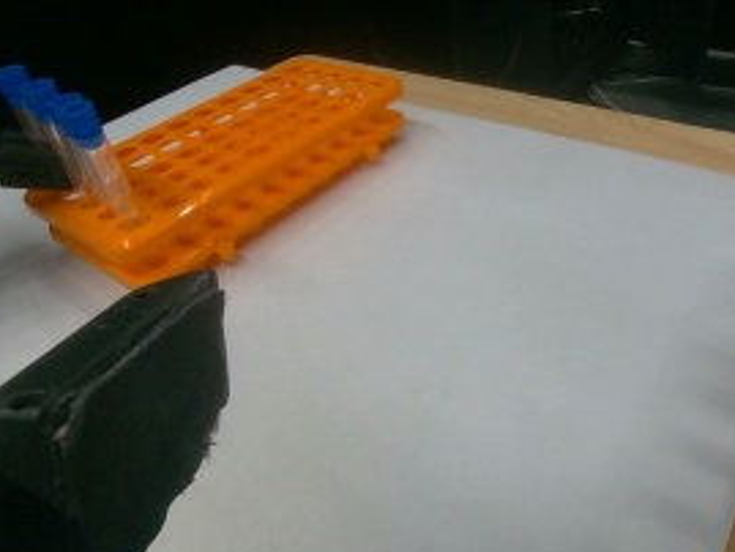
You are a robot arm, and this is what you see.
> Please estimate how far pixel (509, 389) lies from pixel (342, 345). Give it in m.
Just about 0.090 m.
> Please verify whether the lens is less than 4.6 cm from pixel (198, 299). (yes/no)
No.
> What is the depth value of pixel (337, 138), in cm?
Around 41.6 cm.
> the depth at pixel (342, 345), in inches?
I'd estimate 12.3 in.
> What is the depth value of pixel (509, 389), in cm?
Maybe 26.9 cm.
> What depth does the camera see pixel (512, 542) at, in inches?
About 8.5 in.
